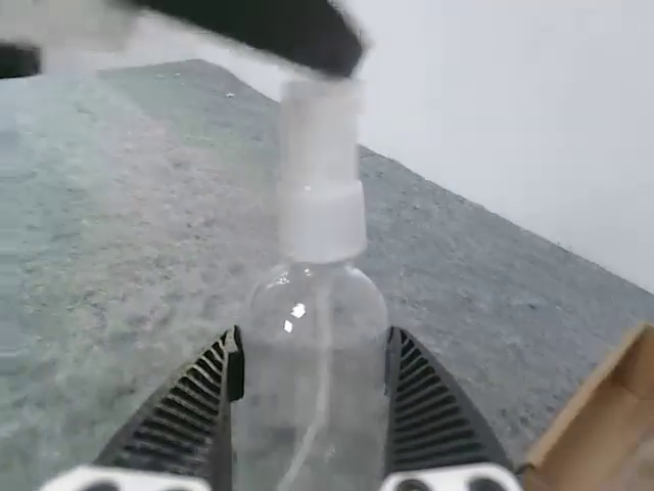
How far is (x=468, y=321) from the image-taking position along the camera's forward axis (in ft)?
1.192

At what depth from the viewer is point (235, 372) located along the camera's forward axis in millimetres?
117

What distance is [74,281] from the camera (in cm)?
30.1

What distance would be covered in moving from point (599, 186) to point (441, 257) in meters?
0.156

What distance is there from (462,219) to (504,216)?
53 mm

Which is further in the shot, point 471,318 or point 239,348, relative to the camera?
point 471,318

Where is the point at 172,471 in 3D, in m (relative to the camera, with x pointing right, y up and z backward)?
(-0.028, -0.038, -0.079)

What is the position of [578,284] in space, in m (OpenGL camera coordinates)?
(0.225, -0.036, -0.428)

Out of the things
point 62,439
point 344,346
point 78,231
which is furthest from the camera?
point 78,231

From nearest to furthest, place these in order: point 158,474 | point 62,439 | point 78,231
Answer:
point 158,474 → point 62,439 → point 78,231

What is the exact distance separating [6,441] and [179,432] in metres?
0.189

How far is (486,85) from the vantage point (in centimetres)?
45.0

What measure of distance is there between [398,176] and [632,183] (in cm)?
22.9

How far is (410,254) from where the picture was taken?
0.421 metres

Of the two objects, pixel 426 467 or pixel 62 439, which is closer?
pixel 426 467

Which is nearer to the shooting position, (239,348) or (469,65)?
(239,348)

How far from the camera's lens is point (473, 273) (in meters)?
0.417

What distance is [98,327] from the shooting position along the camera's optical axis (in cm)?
27.9

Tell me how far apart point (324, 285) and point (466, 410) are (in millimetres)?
45

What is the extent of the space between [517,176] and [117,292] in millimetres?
382

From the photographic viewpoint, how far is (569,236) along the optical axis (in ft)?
1.519

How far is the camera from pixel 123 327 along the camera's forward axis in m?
0.283

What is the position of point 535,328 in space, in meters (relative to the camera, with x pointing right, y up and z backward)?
(0.161, -0.066, -0.371)
